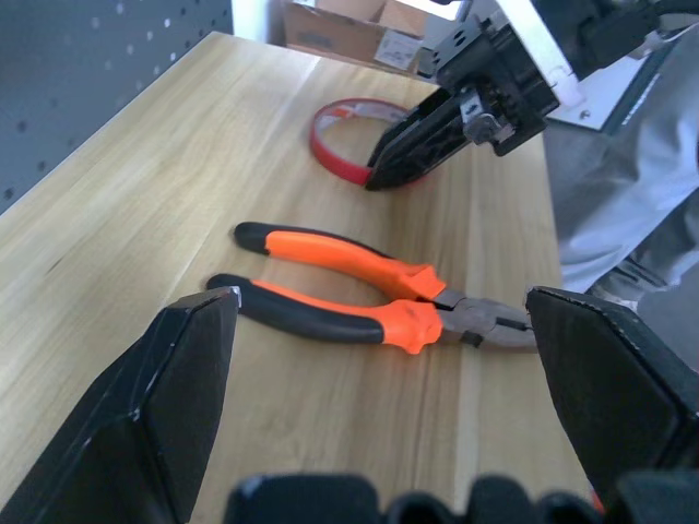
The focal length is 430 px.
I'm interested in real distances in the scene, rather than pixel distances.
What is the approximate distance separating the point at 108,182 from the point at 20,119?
1.88 inches

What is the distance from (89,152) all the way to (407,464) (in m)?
0.243

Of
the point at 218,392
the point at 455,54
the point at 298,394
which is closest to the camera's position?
the point at 218,392

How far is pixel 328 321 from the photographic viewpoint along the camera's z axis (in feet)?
0.595

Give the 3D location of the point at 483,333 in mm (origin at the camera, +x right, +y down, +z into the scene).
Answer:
(59, 30, 187)

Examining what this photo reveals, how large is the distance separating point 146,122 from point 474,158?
0.223 m

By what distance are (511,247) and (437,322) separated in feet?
0.308

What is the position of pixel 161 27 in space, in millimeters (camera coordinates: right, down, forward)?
(-133, -169, 302)

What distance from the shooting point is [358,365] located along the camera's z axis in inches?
7.34

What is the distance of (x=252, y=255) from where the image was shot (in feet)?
0.716

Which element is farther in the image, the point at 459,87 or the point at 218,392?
the point at 459,87

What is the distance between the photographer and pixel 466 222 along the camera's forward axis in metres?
0.259

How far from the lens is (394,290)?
0.205 metres

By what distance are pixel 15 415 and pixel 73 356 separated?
27 millimetres

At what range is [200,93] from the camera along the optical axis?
308mm

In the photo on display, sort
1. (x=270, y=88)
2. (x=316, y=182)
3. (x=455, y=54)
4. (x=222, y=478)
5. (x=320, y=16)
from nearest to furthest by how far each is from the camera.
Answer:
1. (x=222, y=478)
2. (x=455, y=54)
3. (x=316, y=182)
4. (x=270, y=88)
5. (x=320, y=16)

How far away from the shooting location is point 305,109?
315mm

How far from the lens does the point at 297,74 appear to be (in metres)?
0.347

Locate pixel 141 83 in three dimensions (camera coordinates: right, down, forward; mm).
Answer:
(-143, -125, 294)

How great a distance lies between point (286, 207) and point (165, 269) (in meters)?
0.074

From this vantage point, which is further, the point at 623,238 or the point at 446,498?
the point at 623,238

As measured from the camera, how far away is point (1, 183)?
20.6cm

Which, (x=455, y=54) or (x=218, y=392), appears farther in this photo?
(x=455, y=54)
